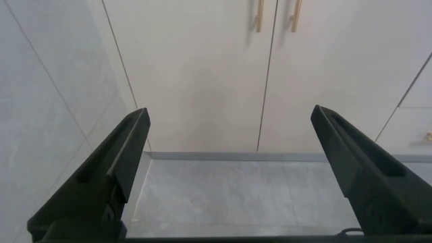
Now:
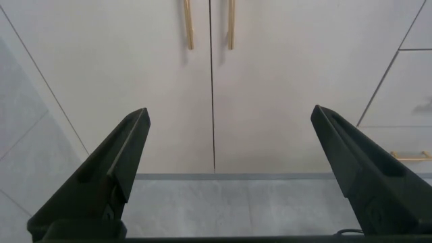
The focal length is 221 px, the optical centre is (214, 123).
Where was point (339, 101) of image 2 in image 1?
[381, 82]
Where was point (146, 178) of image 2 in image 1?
[189, 158]
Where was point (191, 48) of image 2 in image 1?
[258, 31]
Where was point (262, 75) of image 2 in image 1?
[316, 56]
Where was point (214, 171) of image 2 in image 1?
[257, 150]
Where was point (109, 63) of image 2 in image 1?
[183, 43]
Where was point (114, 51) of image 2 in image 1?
[189, 33]
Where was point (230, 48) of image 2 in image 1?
[293, 30]
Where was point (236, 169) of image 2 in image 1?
[277, 148]
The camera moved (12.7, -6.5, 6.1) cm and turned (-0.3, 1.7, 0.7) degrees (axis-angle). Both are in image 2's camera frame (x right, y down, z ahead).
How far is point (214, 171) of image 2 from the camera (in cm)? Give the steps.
Match in image 1: (257, 150)
Lens distortion: small
With the camera's turn undone = (257, 150) rotated by (0.3, -1.7, -0.7) degrees = (251, 148)
Parallax in x = 251 - 214 = 37 px
Pixels from centre = 251 - 214 = 37 px
Depth = (focal length * move right - pixels from centre * move ahead) / parallax = (221 * 12.7 - 37 * 6.1) / 37 = (2806.7 - 225.7) / 37 = 2581 / 37 = 69.8 cm
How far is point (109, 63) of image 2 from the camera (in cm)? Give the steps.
Match in image 1: (183, 43)
Lens distortion: small
With the camera's turn undone = (183, 43) rotated by (0.3, -1.7, -0.7) degrees = (175, 42)
Parallax in x = 175 - 109 = 66 px
Pixels from centre = 175 - 214 = -39 px
Depth = (focal length * move right - pixels from centre * move ahead) / parallax = (221 * 12.7 - (-39) * 6.1) / 66 = (2806.7 - (-237.9)) / 66 = 3044.6 / 66 = 46.1 cm
